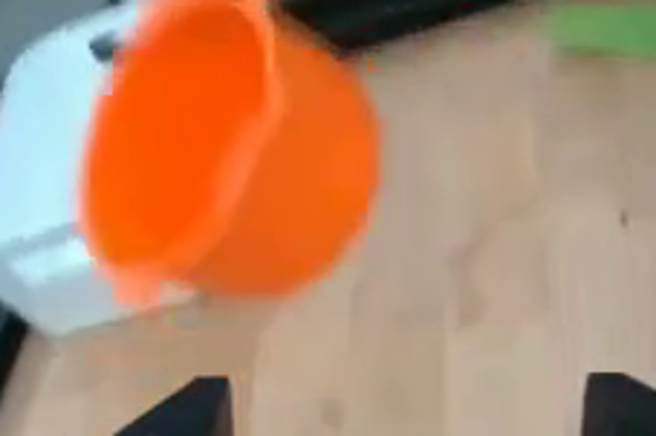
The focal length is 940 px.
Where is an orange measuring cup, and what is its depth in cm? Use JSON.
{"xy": [183, 235], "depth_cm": 25.0}
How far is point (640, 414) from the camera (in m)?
0.089
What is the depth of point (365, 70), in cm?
56.5
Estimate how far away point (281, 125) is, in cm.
22.1
